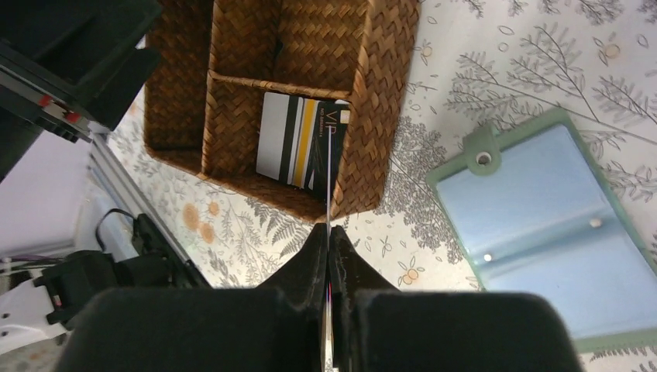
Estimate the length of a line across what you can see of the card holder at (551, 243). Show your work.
Physical size ≈ 17.1 cm
Edge pixels: (482, 127), (611, 347)
Size in the image = √((611 - 482)² + (347 - 127)²) = 255 px
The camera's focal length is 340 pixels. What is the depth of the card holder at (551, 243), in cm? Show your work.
Depth = focal length · physical size / size in the image = 340 · 17.1 / 255 = 22.8 cm
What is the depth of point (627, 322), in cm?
21.4
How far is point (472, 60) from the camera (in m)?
0.248
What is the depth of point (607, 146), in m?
0.210
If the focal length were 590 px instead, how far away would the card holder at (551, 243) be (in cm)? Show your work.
Depth = focal length · physical size / size in the image = 590 · 17.1 / 255 = 39.6 cm
